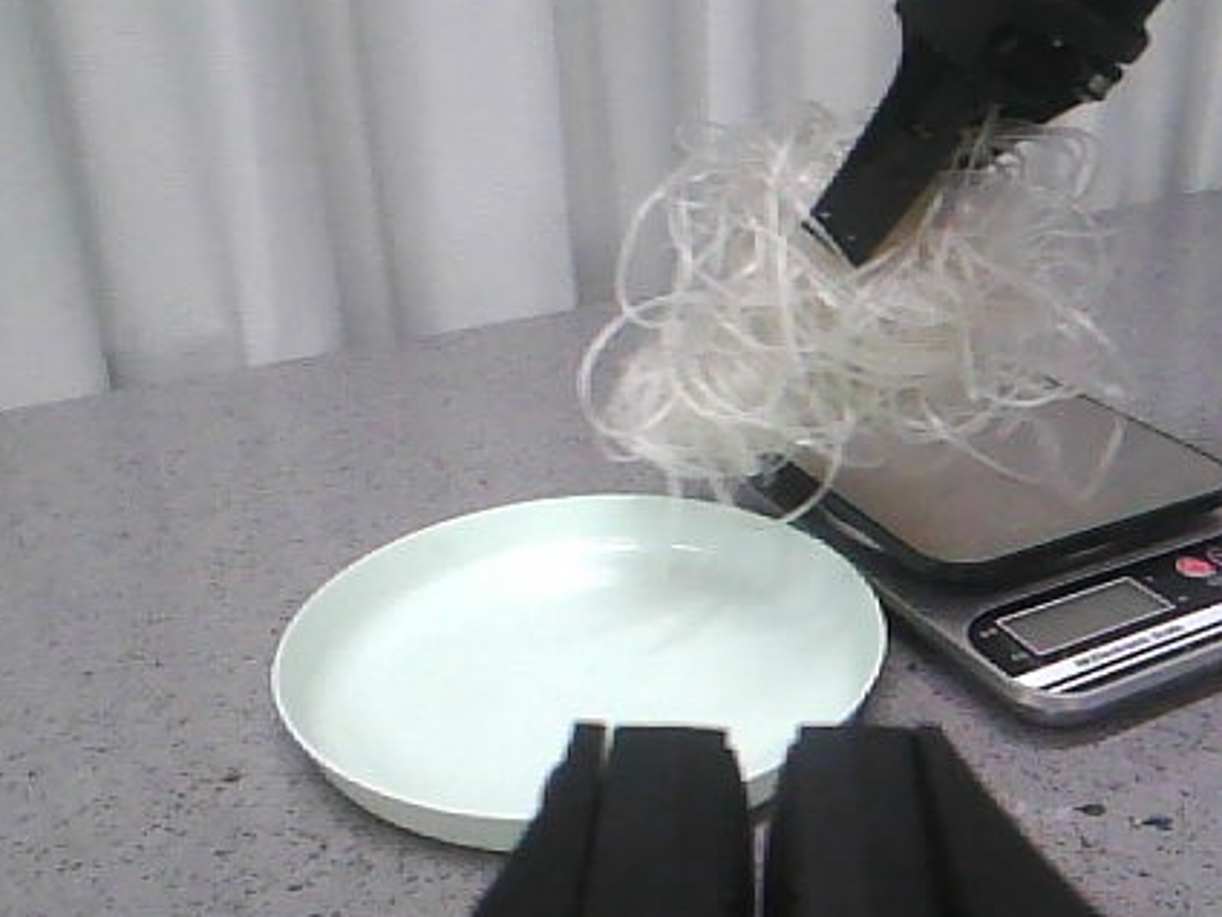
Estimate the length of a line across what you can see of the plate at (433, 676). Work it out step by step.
Physical size ≈ 17.7 cm
Edges: (283, 718), (876, 609)
Size in the image = √((876 − 283)² + (718 − 609)²) = 603 px
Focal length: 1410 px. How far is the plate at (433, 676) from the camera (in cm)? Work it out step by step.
Depth = focal length × physical size / size in the image = 1410 × 17.7 / 603 = 41.4 cm
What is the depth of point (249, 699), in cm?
44.2
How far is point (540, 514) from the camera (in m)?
0.51
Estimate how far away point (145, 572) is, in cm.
51.8
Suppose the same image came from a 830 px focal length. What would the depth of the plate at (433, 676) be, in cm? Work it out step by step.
Depth = focal length × physical size / size in the image = 830 × 17.7 / 603 = 24.4 cm
